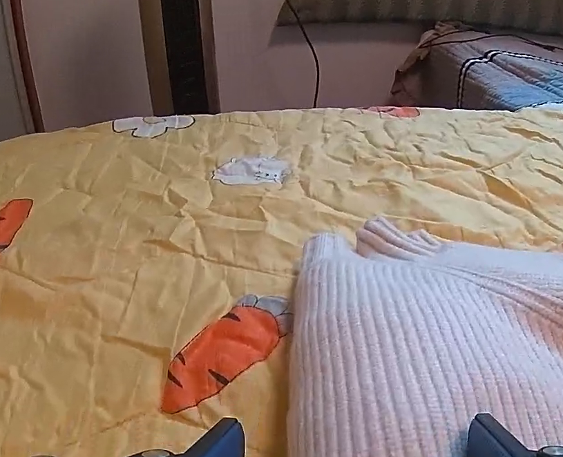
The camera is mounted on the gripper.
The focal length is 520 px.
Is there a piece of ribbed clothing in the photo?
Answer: Yes, a ribbed knit garment is lying in view.
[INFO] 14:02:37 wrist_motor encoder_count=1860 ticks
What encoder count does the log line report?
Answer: The log line reports an encoder count of 1860 ticks.
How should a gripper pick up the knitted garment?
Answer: Pinch a fold of the fabric gently and lift slowly so the knit doesn't stretch or snag.
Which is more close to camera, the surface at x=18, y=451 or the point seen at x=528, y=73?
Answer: That would be the surface at x=18, y=451.
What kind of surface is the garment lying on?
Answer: A yellow patterned bed sheet.
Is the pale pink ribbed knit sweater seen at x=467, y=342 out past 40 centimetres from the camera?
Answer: no
